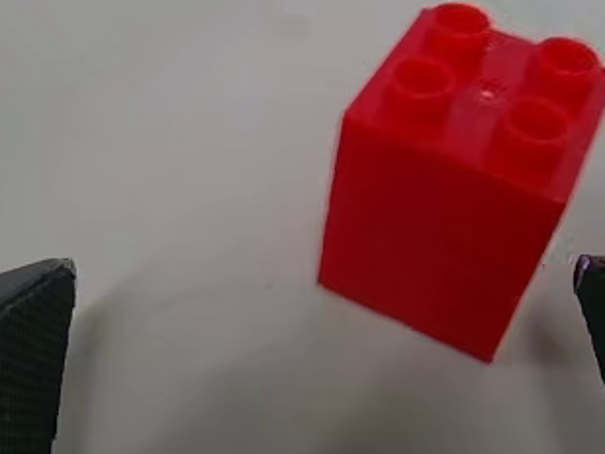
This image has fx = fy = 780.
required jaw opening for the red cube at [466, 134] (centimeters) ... 3
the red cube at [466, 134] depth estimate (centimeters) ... 10
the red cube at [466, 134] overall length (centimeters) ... 5
